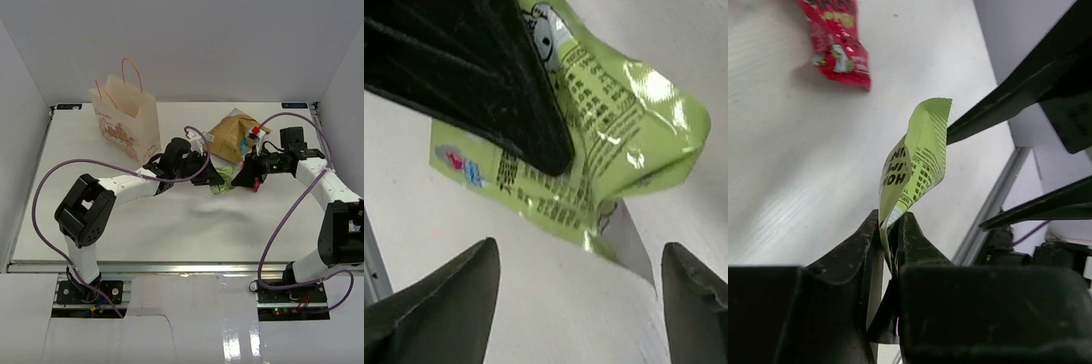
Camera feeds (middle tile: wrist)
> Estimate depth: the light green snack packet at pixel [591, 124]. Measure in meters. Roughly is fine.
0.15m or so.
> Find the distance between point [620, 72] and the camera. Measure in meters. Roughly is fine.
0.14m from the camera.
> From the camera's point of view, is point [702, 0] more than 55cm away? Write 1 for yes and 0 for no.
0
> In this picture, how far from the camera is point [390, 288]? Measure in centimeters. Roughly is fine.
Looks like 39cm.
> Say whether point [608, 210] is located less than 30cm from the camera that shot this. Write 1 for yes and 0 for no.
1
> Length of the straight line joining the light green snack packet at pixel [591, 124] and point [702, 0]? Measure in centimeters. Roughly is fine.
Around 18cm.
